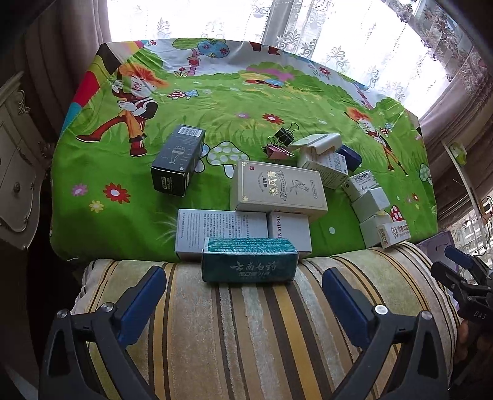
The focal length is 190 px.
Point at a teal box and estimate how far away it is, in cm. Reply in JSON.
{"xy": [235, 260], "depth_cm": 12.7}
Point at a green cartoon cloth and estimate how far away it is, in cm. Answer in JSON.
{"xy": [240, 90], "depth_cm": 36.2}
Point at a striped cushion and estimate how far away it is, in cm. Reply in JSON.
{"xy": [271, 342], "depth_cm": 10.4}
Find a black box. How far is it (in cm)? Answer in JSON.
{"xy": [172, 170], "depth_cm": 17.7}
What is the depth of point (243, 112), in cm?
31.9
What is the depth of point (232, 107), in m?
0.320
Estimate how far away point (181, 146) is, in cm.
19.8
